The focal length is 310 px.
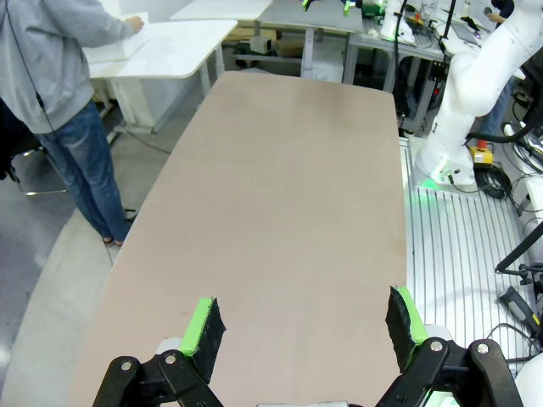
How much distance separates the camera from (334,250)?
0.615 metres

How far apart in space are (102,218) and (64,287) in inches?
19.78

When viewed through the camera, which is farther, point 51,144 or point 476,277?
point 51,144

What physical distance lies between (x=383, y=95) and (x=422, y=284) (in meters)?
0.632

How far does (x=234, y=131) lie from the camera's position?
2.738 ft

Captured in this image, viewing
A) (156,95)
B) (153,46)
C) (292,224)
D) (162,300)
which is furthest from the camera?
(156,95)

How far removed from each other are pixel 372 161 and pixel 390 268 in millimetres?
301

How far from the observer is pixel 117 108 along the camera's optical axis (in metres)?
2.502

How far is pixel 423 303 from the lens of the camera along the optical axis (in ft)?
2.221

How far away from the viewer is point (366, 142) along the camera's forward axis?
0.810m

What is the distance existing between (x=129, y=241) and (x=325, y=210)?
17.27 inches

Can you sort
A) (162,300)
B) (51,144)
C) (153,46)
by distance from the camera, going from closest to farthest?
1. (162,300)
2. (51,144)
3. (153,46)

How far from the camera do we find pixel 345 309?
0.541 m

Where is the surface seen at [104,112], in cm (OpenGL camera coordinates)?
(-153.8, 88.7, -244.4)

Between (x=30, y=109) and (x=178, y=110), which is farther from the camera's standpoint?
(x=178, y=110)

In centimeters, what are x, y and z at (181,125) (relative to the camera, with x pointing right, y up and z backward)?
(-70.6, 64.9, -227.8)

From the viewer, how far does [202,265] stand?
59.6 centimetres

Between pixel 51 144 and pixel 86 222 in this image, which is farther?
pixel 86 222

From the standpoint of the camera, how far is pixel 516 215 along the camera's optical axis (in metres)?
0.830

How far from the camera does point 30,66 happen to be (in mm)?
666

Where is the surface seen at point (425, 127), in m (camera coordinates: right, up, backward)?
(1.136, 0.606, -2.048)

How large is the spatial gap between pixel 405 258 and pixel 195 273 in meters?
0.430

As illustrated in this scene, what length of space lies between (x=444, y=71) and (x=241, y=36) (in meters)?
1.747
